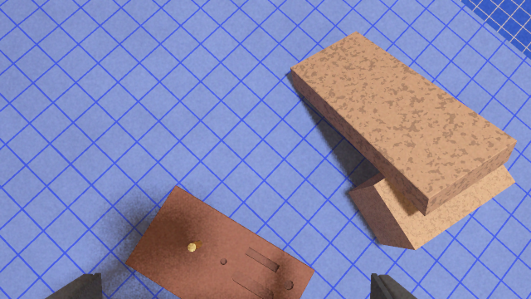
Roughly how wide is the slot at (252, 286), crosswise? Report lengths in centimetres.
0.9 cm.
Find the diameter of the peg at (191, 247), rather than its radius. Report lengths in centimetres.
0.6 cm.
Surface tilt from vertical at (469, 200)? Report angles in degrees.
90 degrees.
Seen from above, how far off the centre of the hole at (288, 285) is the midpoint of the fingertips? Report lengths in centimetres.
4.5 cm.
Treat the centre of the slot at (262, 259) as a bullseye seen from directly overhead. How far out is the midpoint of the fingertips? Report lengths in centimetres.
1.9 cm.
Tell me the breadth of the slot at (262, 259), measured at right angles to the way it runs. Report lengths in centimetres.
0.6 cm.
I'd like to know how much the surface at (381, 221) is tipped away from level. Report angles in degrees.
90 degrees.
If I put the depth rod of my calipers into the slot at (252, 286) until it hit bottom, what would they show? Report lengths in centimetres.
0.4 cm.
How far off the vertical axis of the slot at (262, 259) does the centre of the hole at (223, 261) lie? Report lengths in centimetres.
3.1 cm.
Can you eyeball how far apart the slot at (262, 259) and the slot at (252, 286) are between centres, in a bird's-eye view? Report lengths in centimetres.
2.1 cm.
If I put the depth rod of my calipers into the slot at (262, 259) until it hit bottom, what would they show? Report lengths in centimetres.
0.7 cm.
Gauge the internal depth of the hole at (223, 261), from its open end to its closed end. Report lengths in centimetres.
0.7 cm.
